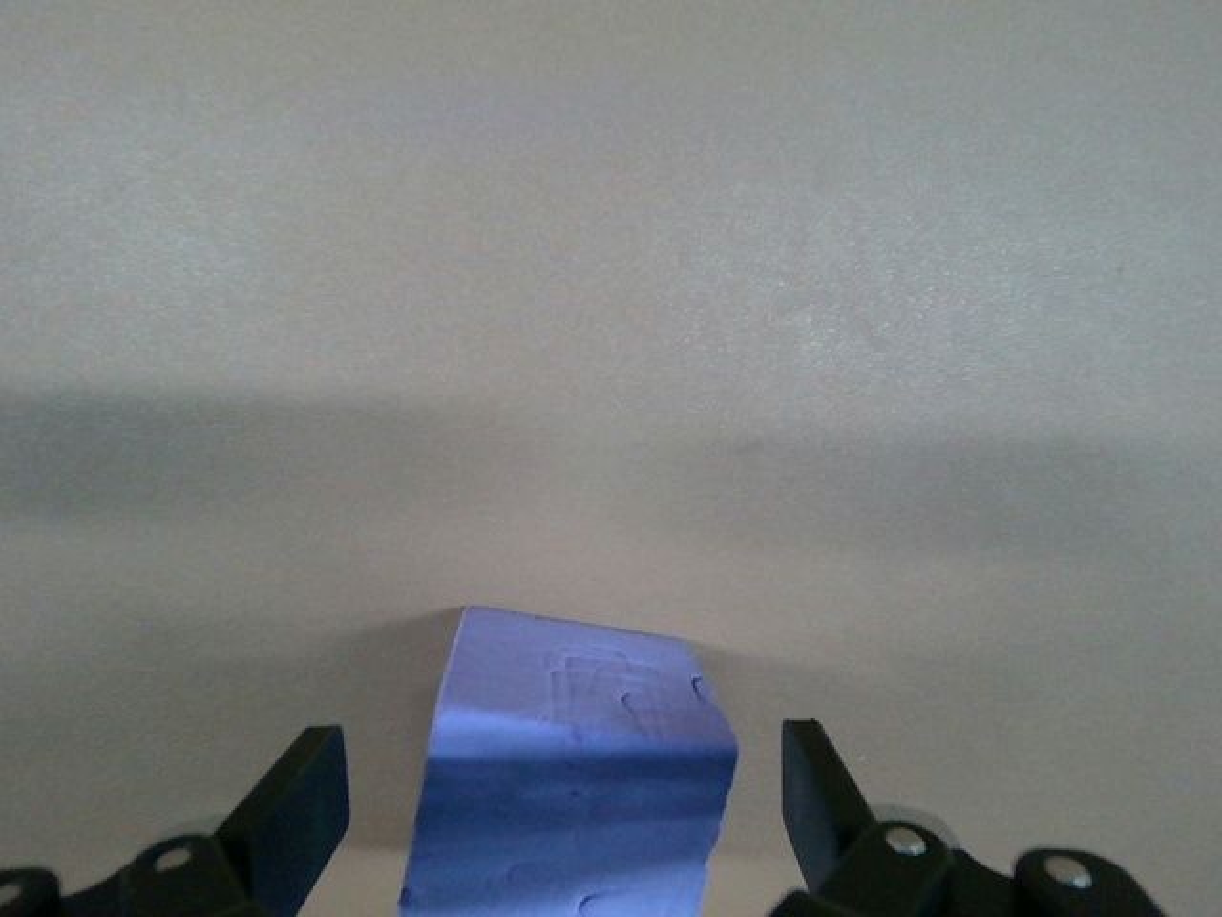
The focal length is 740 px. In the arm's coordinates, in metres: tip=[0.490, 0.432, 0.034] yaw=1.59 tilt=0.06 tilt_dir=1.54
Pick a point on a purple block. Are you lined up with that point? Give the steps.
Purple block: at (569, 767)
Where the gripper would land: (566, 730)
Offset right in the image ≈ 0.000 m
Offset up in the image ≈ 0.002 m
Image right, in the arm's axes = (cos(yaw), sin(yaw)) = (cos(1.59), sin(1.59)) = (-0.019, 1.000)
Image up, in the arm's axes = (-sin(yaw), cos(yaw)) = (-1.000, -0.019)
Move = offset right × image right + offset up × image up = 0.000 × (-0.019, 1.000) + 0.002 × (-1.000, -0.019) = (-0.002, 0.000) m
New position = tip + move = (0.490, 0.432) + (-0.002, 0.000) = (0.488, 0.432) m
Length of the move = √((-0.002)² + 0.000²) = 0.002 m
Lined up (within 0.02 m)? 0.002 < 0.02, so yes
